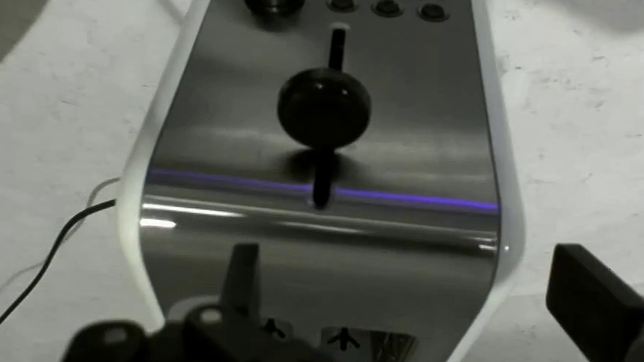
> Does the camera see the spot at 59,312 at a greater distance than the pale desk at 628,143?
Yep.
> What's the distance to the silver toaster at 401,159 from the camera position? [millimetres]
210 millimetres, roughly.
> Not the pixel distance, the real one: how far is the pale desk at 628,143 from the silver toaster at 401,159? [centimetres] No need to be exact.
They're about 26 centimetres apart.
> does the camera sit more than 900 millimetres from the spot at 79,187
Nope.
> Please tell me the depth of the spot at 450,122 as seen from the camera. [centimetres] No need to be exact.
I'd say 22 centimetres.
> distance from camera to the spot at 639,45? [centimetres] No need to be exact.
33 centimetres.
